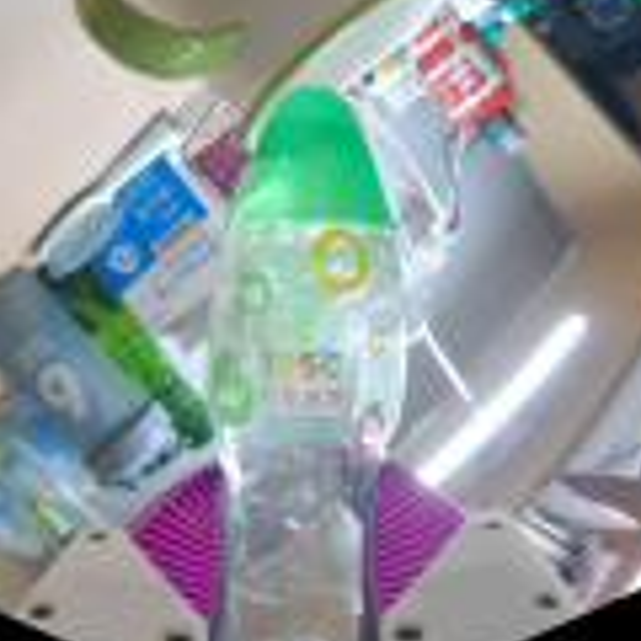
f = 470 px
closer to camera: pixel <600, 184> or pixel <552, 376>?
The closer one is pixel <552, 376>.

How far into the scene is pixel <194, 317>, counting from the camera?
Depth: 0.422 m.

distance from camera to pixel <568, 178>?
Approximately 0.604 m.

